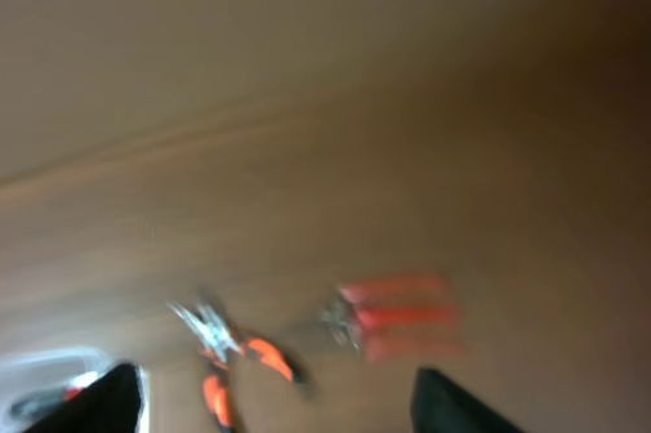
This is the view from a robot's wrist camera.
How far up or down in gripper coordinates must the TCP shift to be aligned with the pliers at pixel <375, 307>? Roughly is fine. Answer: Down by 18 cm.
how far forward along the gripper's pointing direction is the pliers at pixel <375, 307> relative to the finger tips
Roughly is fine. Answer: About 29 cm.
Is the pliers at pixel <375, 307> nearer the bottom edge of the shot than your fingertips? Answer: No.
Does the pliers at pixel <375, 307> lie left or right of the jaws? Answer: Right.
